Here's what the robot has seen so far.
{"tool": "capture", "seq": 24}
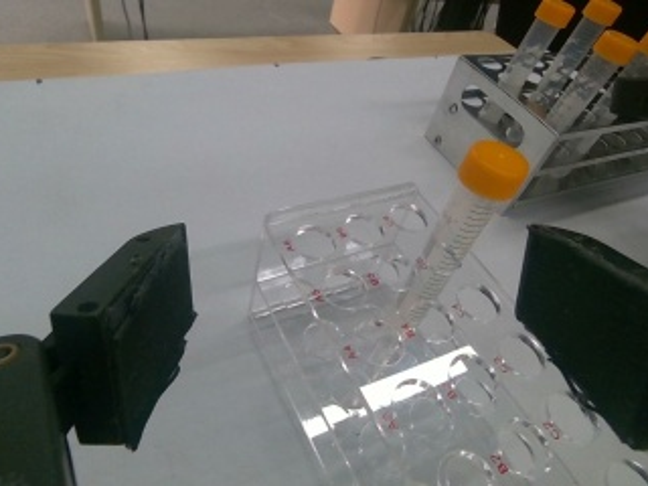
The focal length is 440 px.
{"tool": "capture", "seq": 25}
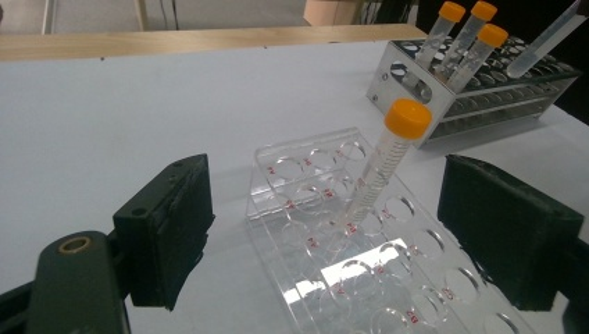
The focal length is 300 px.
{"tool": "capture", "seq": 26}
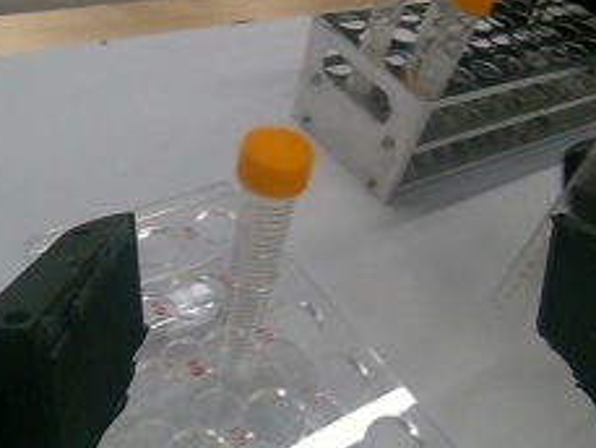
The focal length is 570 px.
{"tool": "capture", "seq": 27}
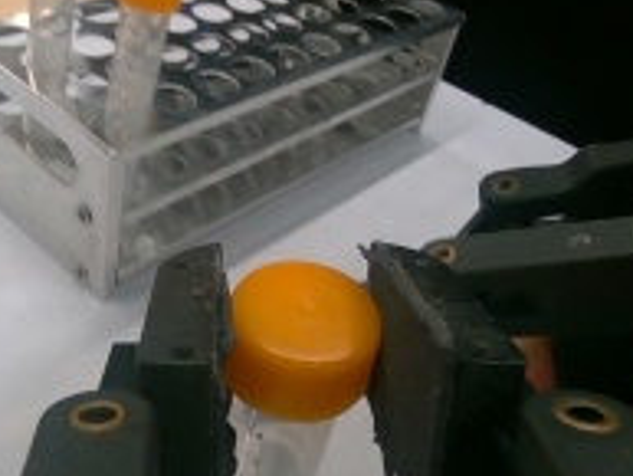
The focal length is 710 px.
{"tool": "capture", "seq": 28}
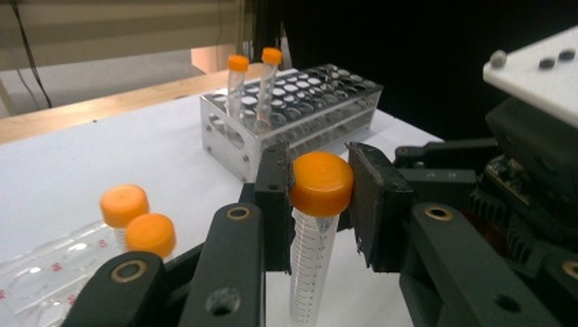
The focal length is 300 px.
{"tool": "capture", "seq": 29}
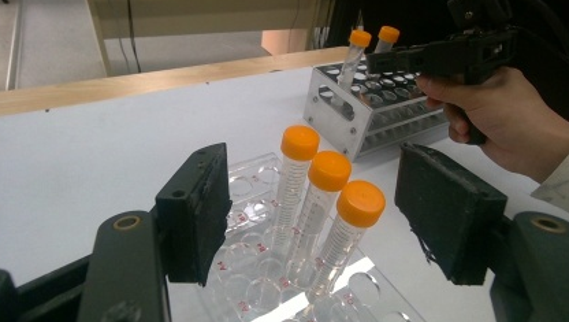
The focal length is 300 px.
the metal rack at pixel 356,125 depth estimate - 32.5 centimeters.
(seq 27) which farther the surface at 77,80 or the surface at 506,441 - The surface at 77,80.
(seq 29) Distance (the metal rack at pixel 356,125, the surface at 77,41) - 248.9 centimeters.
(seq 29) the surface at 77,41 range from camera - 209.0 centimeters.
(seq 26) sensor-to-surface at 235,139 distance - 36.6 centimeters.
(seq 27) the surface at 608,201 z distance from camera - 13.7 centimeters.
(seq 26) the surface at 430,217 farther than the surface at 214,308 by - 16.6 centimeters.
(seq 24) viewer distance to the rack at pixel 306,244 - 17.5 centimeters.
